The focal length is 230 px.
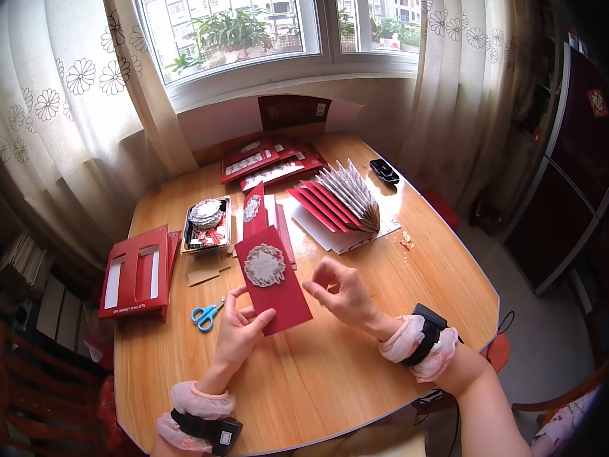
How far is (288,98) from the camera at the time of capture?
702 mm

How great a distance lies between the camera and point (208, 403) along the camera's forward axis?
9.54 inches

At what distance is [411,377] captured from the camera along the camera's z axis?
30.6cm

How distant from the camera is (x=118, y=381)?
287 millimetres

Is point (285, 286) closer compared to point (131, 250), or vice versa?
point (285, 286)

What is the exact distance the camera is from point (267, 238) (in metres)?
0.40

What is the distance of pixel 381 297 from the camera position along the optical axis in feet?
1.37

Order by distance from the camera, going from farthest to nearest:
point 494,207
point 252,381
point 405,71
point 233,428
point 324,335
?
point 494,207 > point 405,71 > point 324,335 > point 252,381 > point 233,428

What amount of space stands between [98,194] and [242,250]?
707 mm

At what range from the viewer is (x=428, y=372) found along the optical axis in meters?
0.27

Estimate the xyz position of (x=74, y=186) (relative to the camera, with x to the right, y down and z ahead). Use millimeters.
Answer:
(-808, -153, 516)

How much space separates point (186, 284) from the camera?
1.497 ft

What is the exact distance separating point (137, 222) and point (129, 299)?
0.33m

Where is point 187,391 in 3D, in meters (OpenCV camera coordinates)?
(-0.166, 0.244, 0.251)

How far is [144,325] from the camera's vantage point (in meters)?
0.40

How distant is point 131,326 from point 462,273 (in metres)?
0.75

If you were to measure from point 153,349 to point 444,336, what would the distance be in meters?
0.52

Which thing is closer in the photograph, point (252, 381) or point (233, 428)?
point (233, 428)

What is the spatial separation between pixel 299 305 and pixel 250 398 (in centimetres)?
18.4

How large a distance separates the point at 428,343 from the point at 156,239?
1.954 ft

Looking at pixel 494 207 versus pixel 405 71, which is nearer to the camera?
pixel 405 71

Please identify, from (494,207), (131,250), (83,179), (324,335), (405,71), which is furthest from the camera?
(494,207)

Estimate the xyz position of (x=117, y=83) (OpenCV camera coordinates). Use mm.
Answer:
(-565, -458, 442)
